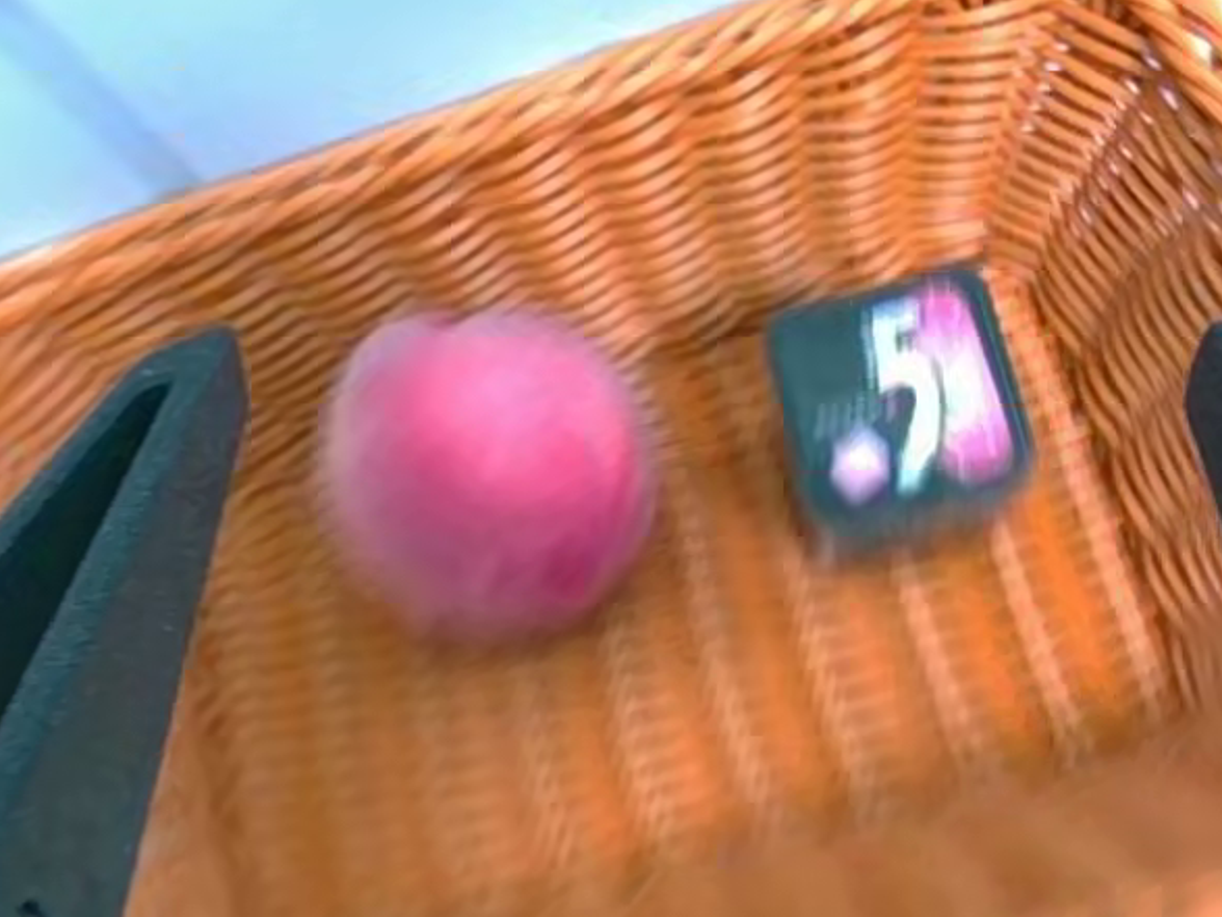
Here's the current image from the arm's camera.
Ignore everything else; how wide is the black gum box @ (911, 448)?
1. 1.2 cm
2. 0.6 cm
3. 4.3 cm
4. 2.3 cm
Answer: 3.
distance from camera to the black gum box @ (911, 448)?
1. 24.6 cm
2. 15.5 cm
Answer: 1.
